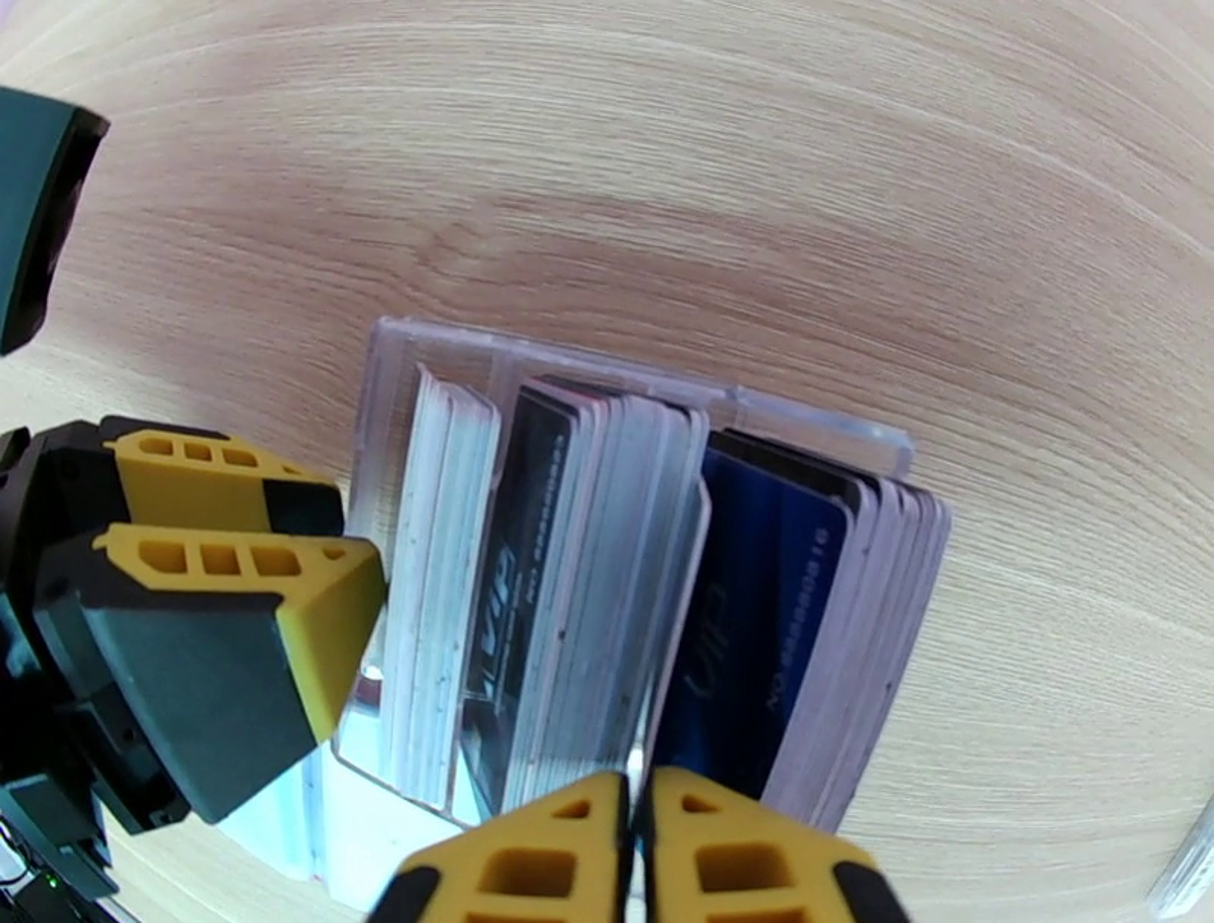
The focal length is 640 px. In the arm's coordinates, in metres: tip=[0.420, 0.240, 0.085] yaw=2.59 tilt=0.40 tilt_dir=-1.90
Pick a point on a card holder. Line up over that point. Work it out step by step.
Card holder: pixel (486, 360)
Where the gripper would land: (647, 759)
Gap right in the image ≈ -0.045 m
Gap up in the image ≈ 0.072 m
Image right, in the arm's axes = (cos(yaw), sin(yaw)) = (cos(2.59), sin(2.59)) = (-0.852, 0.524)
Image up, in the arm's axes = (-sin(yaw), cos(yaw)) = (-0.524, -0.852)
Move = gap right × image right + gap up × image up = -0.045 × (-0.852, 0.524) + 0.072 × (-0.524, -0.852) = (0.001, -0.085) m
New position = tip + move = (0.420, 0.240) + (0.001, -0.085) = (0.421, 0.155) m
Distance to move = √(0.001² + (-0.085)²) = 0.085 m
Lined up to begin with (within 0.02 m)? 0.085 ≥ 0.02, so no
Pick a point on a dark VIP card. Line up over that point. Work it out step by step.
Dark VIP card: pixel (545, 427)
Where the gripper would land: (647, 759)
Gap right in the image ≈ -0.017 m
Gap up in the image ≈ 0.056 m
Image right, in the arm's axes = (cos(yaw), sin(yaw)) = (cos(2.59), sin(2.59)) = (-0.852, 0.524)
Image up, in the arm's axes = (-sin(yaw), cos(yaw)) = (-0.524, -0.852)
Move = gap right × image right + gap up × image up = -0.017 × (-0.852, 0.524) + 0.056 × (-0.524, -0.852) = (-0.015, -0.057) m
New position = tip + move = (0.420, 0.240) + (-0.015, -0.057) = (0.405, 0.183) m
Distance to move = √((-0.015)² + (-0.057)²) = 0.059 m
Lined up to begin with (within 0.02 m)? 0.059 ≥ 0.02, so no
